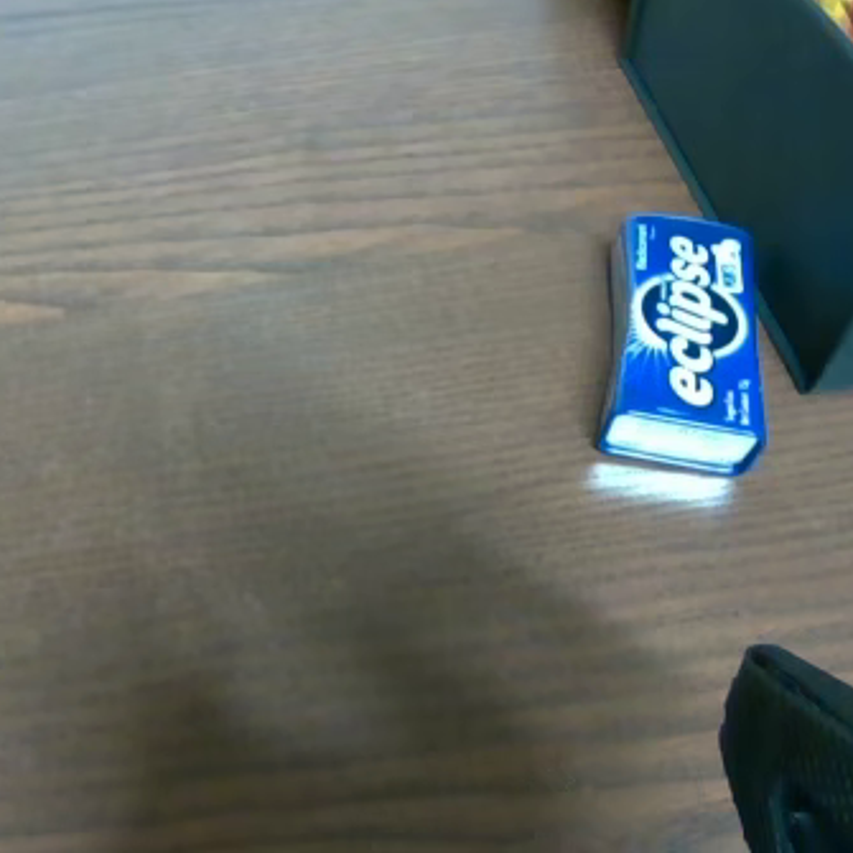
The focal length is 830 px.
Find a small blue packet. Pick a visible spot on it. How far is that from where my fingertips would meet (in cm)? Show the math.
Where the fingertips would meet: pixel (330, 688), depth ≈ 9.5 cm
Small blue packet: pixel (683, 416), depth ≈ 21.0 cm
Ahead = object depth − fingertip depth = 21.0 − 9.5 = 11.5 cm
Right of the fingertips ≈ 8.9 cm
Down from the fingertips ≈ -2.9 cm
Distance = √(ahead² + right² + down²) = √(11.5² + 8.9² + (-2.9)²) = 14.8 cm
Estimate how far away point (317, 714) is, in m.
0.192
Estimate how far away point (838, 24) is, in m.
0.224
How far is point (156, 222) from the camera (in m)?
0.305
